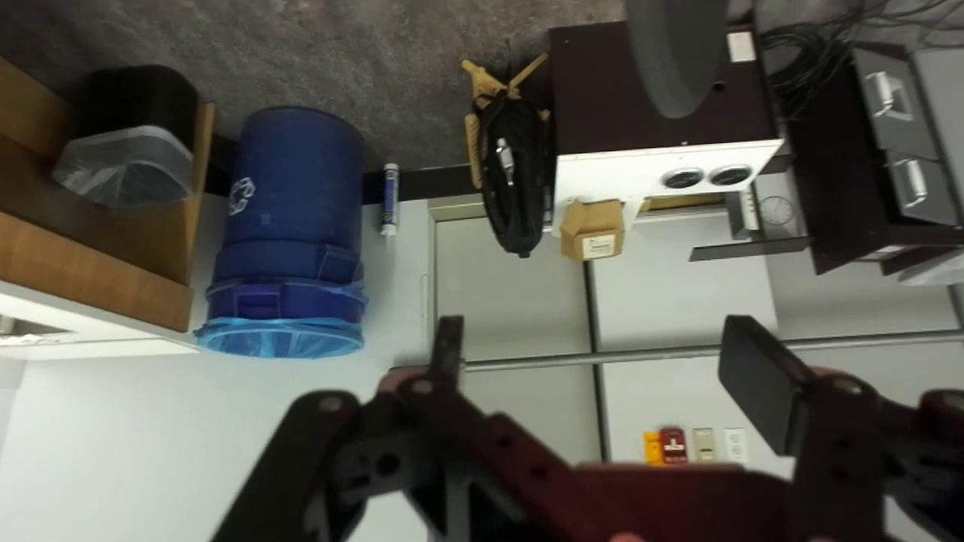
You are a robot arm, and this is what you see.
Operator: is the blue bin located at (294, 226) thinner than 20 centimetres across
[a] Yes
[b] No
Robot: b
